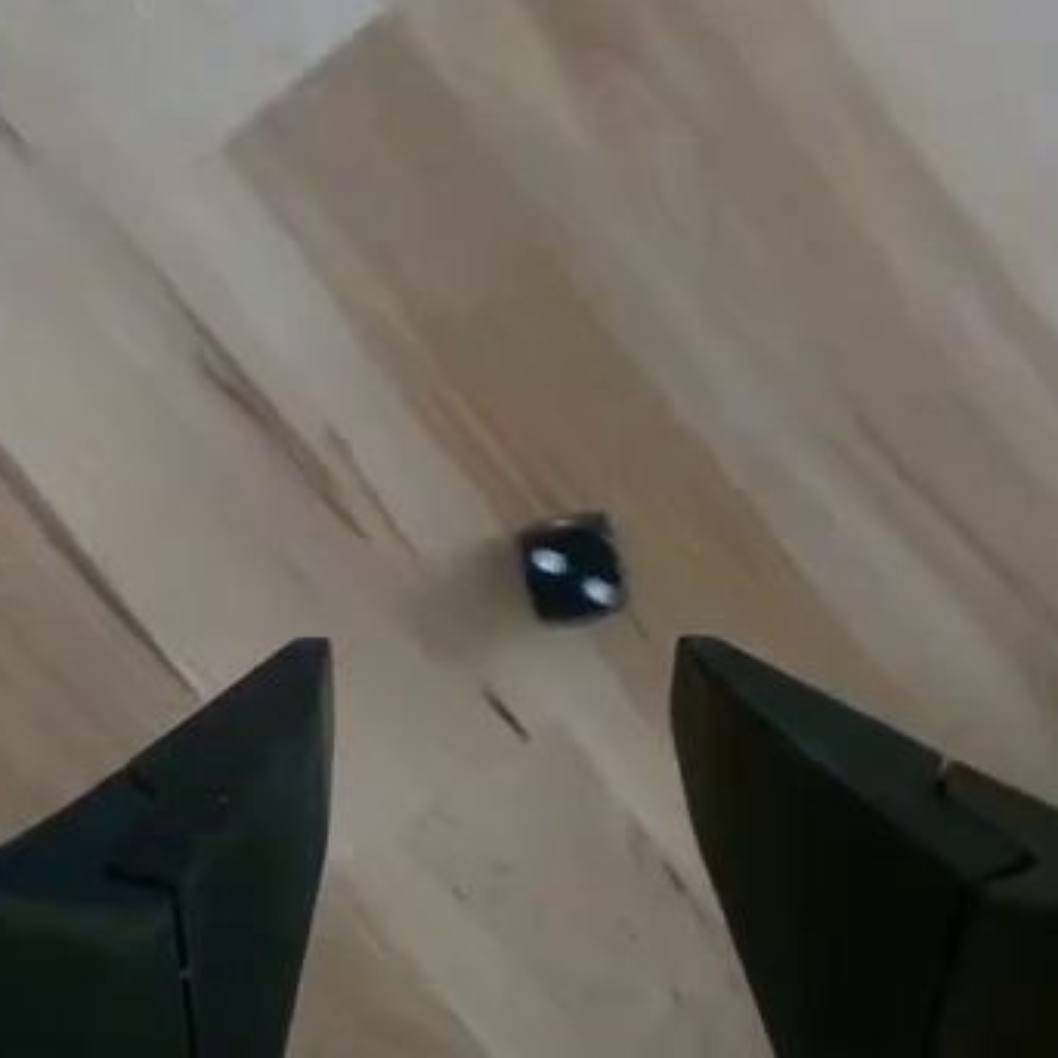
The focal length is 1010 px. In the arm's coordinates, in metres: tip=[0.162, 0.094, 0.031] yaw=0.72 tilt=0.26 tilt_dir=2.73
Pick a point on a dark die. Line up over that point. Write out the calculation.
Dark die: pixel (567, 573)
Spot straight below the gripper: (526, 591)
Error right in the image ≈ 0.006 m
Error up in the image ≈ 0.003 m
Image right, in the arm's axes = (cos(yaw), sin(yaw)) = (cos(0.72), sin(0.72)) = (0.752, 0.659)
Image up, in the arm's axes = (-sin(yaw), cos(yaw)) = (-0.659, 0.752)
Move = error right × image right + error up × image up = 0.006 × (0.752, 0.659) + 0.003 × (-0.659, 0.752) = (0.003, 0.006) m
New position = tip + move = (0.162, 0.094) + (0.003, 0.006) = (0.165, 0.100) m
Distance to move = √(0.003² + 0.006²) = 0.007 m
Lined up before the move (within 0.02 m)? 0.007 < 0.02, so yes
